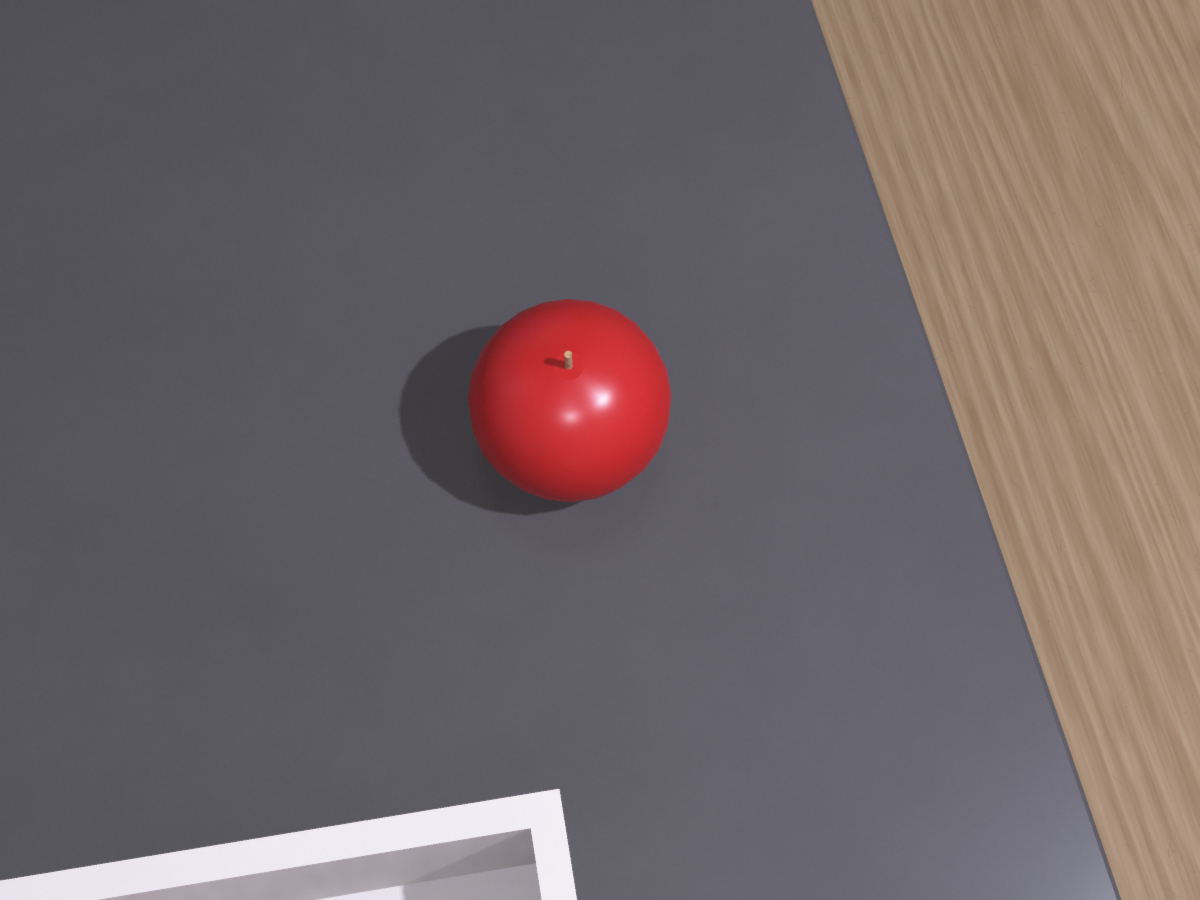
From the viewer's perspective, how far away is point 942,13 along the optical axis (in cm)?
159.5

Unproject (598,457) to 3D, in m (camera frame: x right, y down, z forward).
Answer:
(0.000, 0.002, 0.676)

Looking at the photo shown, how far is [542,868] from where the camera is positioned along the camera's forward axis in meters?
0.61

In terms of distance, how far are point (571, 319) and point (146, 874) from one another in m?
0.22

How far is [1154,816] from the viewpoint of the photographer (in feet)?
4.55

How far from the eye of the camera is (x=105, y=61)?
0.78 meters

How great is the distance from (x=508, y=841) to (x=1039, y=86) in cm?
108.9

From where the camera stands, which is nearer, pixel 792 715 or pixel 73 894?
pixel 73 894

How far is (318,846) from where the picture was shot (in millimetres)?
610

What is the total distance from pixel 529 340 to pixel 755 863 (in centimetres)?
18.9

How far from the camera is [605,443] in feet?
2.21

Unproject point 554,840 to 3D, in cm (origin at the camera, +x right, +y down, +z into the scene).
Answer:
(-1.4, 11.6, 61.0)

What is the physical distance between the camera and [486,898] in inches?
26.59

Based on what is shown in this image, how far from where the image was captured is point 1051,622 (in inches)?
56.42

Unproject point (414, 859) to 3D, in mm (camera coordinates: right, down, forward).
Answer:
(-57, 126, 631)

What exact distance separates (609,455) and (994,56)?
1001mm

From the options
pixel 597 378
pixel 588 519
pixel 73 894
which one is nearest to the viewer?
pixel 73 894

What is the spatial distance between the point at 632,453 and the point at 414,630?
10.0cm

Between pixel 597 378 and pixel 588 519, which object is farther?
pixel 588 519

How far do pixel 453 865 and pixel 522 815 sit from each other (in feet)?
0.18

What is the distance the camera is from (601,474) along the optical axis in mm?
682

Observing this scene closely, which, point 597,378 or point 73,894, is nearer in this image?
point 73,894

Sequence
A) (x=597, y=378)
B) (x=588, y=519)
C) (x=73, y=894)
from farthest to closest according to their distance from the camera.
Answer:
(x=588, y=519) → (x=597, y=378) → (x=73, y=894)
